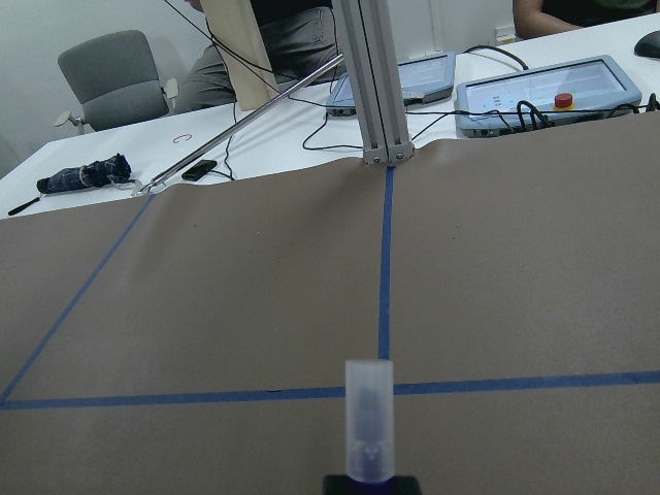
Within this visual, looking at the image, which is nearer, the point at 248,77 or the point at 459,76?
the point at 459,76

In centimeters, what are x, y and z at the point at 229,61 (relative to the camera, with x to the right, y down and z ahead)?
(-26.3, -48.1, 123.9)

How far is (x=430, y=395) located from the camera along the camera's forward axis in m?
0.375

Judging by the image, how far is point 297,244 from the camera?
578mm

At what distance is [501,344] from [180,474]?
279 mm

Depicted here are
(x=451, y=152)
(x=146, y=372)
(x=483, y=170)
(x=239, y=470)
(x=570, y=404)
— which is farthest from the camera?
(x=451, y=152)

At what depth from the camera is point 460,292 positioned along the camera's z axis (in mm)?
452

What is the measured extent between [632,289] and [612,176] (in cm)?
17.7

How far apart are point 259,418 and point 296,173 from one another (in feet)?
1.348

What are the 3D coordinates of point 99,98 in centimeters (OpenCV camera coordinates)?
(-114.2, -72.9, 235.1)

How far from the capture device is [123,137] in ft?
4.632

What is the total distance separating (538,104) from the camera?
86.0cm

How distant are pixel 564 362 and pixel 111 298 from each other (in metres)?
0.503

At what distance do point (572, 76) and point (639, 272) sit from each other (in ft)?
2.087

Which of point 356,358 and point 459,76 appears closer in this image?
point 356,358

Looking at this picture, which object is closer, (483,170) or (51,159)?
(483,170)

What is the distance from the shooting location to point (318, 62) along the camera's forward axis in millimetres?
1478

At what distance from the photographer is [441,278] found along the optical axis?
471 mm

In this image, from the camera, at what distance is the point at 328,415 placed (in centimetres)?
38.4

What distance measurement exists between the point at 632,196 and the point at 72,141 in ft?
5.111

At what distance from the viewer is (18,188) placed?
1292 millimetres

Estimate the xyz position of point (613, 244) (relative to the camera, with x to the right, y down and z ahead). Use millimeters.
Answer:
(268, -1, 450)

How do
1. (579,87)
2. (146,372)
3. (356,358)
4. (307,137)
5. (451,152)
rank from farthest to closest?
(307,137) > (579,87) > (451,152) > (146,372) > (356,358)
